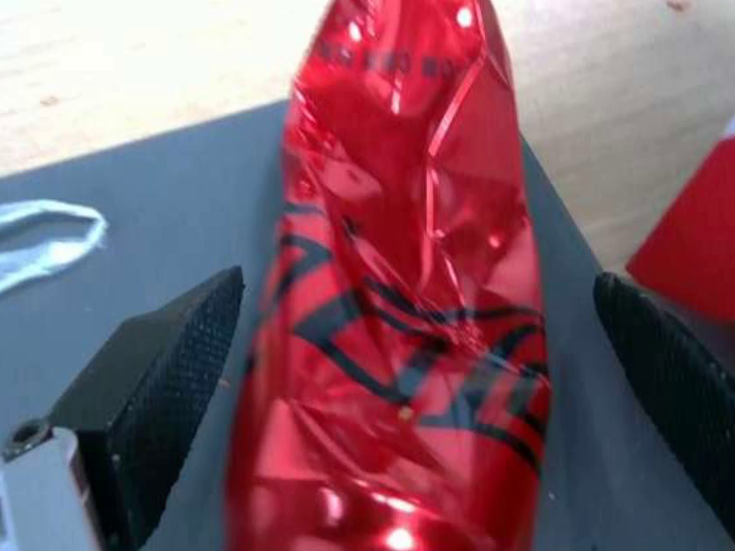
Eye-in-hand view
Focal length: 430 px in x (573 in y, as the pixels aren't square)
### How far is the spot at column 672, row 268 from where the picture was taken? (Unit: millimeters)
125 mm

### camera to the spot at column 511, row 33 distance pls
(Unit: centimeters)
20.2 cm

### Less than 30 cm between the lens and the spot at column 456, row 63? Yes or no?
yes

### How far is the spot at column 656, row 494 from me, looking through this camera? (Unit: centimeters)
11.4 cm

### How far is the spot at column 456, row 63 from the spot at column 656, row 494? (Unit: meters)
0.103 m

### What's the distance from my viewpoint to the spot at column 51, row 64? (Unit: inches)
7.1 in

